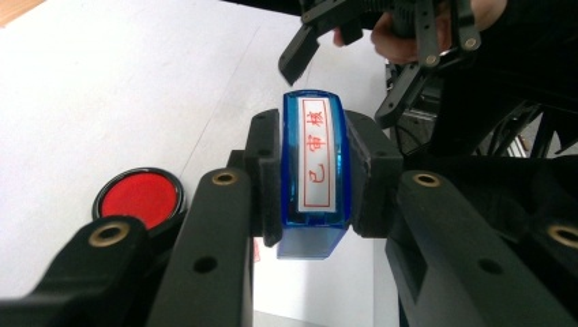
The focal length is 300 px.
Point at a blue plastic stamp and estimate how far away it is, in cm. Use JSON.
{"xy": [315, 188], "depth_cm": 8.3}
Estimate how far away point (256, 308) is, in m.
0.210
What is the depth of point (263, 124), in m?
0.099
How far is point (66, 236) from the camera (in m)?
0.224
